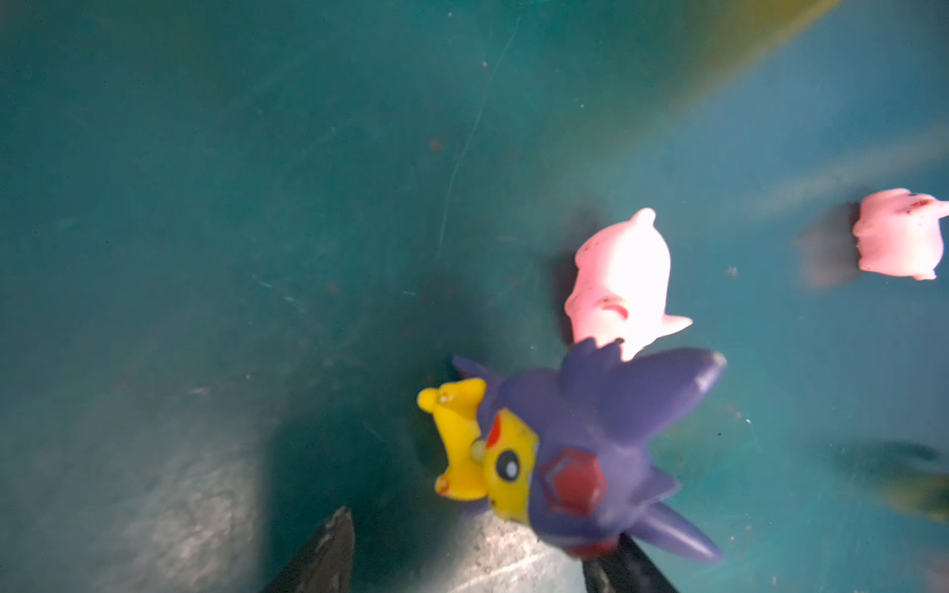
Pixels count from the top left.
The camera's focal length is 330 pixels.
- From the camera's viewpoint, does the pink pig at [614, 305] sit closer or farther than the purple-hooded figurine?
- Farther
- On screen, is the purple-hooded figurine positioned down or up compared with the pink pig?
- Down
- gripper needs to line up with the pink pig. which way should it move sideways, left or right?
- Right
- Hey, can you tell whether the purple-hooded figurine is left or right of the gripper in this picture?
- Right
